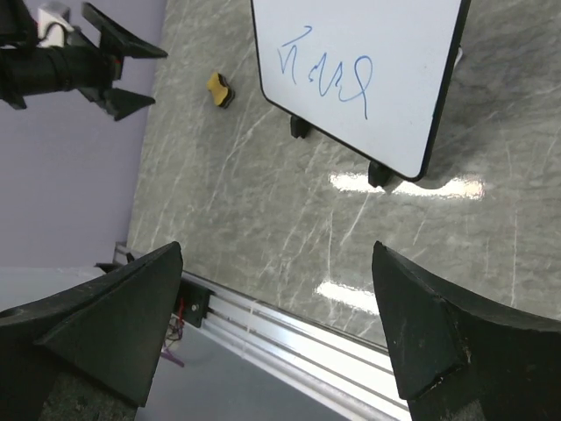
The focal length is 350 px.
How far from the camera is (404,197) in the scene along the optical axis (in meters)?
0.395

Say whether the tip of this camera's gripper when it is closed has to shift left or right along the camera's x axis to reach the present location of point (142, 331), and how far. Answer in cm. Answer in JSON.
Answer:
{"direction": "left", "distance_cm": 4.1}

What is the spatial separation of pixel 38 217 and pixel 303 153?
61.5cm

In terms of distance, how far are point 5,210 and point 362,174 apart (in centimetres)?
71.7

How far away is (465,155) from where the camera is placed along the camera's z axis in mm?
357

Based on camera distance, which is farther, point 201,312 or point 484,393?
point 201,312

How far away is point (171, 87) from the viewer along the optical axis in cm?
78.5

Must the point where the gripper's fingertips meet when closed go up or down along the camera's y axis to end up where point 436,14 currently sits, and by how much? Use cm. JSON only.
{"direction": "up", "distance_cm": 16.9}

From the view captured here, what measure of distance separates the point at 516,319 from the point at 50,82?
1.796 feet

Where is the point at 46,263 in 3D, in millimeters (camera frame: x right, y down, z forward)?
(-536, 121, 755)

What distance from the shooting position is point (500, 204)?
0.331 meters

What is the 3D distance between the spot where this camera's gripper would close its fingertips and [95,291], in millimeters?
75

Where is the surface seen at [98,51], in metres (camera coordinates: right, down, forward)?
(-0.267, -0.222, 0.480)

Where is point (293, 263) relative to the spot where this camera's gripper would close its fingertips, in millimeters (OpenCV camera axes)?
(13, 59, 341)

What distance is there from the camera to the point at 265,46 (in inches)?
18.63

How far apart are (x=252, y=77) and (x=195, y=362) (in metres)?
0.512

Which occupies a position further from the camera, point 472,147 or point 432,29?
point 472,147

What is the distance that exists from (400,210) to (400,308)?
303 millimetres

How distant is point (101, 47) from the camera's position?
48.2 centimetres

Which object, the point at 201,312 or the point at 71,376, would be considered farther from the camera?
the point at 201,312

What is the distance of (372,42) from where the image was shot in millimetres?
326

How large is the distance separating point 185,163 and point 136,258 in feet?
0.885

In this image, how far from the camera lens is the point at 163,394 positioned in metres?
0.661

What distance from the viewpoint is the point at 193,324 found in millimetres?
609

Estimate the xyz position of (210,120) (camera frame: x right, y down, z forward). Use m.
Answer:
(-0.149, -0.171, 0.666)

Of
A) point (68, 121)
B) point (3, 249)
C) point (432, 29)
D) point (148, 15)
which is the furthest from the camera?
point (148, 15)

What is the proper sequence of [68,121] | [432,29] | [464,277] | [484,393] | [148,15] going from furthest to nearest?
[148,15], [68,121], [464,277], [432,29], [484,393]
